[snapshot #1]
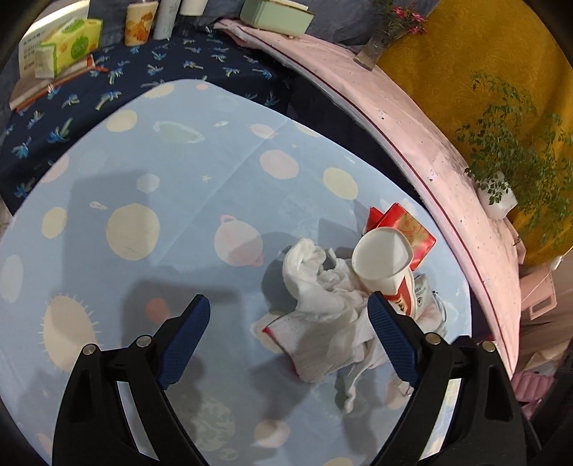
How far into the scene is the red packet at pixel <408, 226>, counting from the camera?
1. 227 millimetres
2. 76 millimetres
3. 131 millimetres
1. 227 millimetres
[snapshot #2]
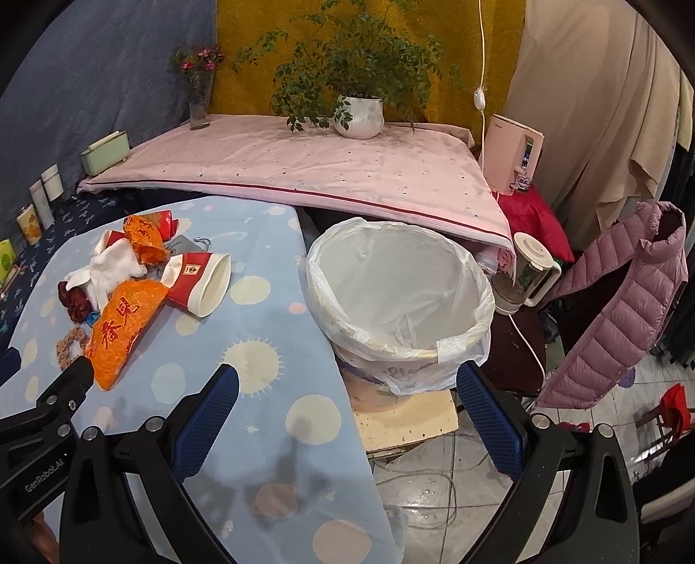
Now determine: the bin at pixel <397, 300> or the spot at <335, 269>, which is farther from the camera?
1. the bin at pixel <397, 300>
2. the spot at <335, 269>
1. the bin at pixel <397, 300>
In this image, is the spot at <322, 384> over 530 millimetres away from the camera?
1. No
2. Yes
1. No
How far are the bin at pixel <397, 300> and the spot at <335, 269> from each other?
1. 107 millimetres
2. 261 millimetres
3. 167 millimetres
3. 167 millimetres
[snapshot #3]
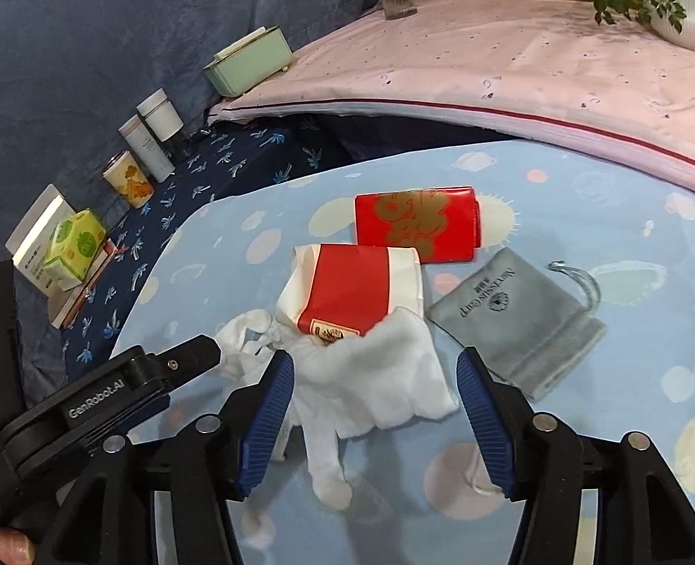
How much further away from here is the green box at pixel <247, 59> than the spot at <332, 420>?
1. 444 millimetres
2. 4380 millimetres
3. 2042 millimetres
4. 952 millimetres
1. 444 millimetres
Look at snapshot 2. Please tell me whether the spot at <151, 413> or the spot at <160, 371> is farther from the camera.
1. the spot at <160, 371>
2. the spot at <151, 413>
1. the spot at <160, 371>
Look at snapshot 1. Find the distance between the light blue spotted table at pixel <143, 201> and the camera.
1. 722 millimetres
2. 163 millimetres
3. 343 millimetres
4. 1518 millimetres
2. 163 millimetres
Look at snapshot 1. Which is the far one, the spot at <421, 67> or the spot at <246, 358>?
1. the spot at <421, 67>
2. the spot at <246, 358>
1. the spot at <421, 67>
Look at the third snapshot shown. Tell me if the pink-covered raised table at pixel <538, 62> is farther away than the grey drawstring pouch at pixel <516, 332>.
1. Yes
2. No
1. Yes
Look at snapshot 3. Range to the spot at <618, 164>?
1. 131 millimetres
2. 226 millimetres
2. 226 millimetres
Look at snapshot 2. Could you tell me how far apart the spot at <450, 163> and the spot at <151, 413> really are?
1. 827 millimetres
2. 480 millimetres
1. 827 millimetres
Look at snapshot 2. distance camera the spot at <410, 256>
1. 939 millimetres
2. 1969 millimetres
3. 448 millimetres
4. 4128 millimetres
3. 448 millimetres
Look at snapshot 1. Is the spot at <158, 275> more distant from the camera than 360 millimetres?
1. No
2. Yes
1. No
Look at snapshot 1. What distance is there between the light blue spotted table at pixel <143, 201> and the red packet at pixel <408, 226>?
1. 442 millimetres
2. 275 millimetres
2. 275 millimetres
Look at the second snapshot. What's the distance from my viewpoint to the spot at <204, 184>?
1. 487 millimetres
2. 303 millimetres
1. 487 millimetres
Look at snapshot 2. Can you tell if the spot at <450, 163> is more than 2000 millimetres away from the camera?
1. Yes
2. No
2. No
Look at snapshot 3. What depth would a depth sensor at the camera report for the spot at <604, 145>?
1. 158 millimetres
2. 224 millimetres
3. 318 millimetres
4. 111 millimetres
2. 224 millimetres
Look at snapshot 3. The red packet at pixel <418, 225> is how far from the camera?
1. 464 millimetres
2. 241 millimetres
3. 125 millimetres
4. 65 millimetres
2. 241 millimetres
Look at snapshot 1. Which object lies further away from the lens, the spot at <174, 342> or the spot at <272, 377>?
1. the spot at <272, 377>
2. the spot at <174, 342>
1. the spot at <272, 377>
